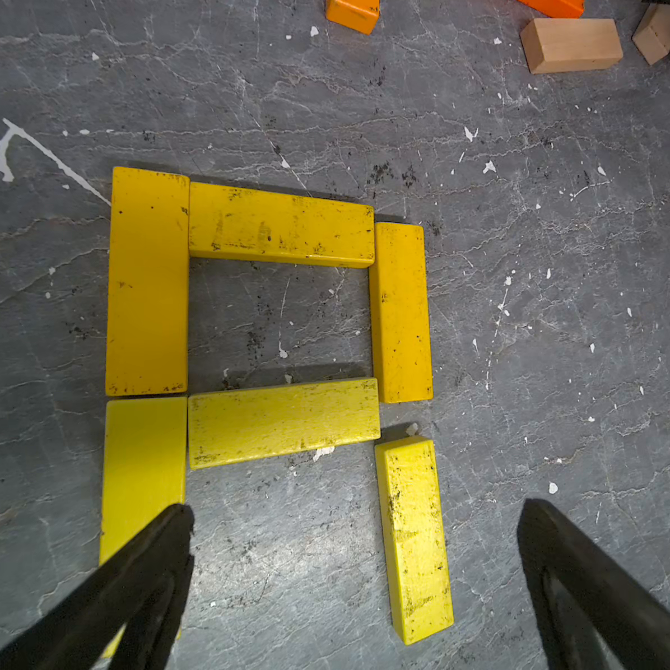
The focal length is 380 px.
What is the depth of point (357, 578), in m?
0.194
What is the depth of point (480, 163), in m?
0.250
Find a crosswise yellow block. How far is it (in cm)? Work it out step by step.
Location: (413, 531)
Opposite edges: (384, 543), (443, 536)
Size in pixels = √((443 − 384)² + (543 − 536)²) = 59 px
True size ≈ 3.2 cm
Depth = focal length × true size / size in pixels = 380 × 3.2 / 59 = 20.6 cm
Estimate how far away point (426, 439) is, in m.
0.201
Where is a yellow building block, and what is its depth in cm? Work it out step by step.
Location: (252, 225)
Opposite edges: (190, 219), (373, 231)
Size in pixels = √((373 − 190)² + (231 − 219)²) = 183 px
True size ≈ 8.8 cm
Depth = focal length × true size / size in pixels = 380 × 8.8 / 183 = 18.3 cm
